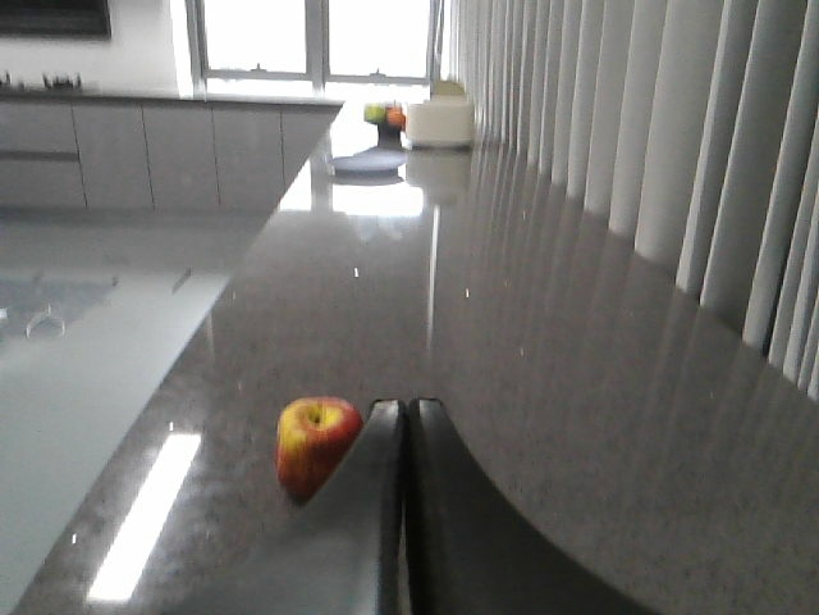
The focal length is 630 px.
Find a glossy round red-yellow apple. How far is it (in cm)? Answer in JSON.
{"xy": [316, 429], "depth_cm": 45.9}
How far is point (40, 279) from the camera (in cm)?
327.3
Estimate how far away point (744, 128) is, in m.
0.80
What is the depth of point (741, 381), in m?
0.68
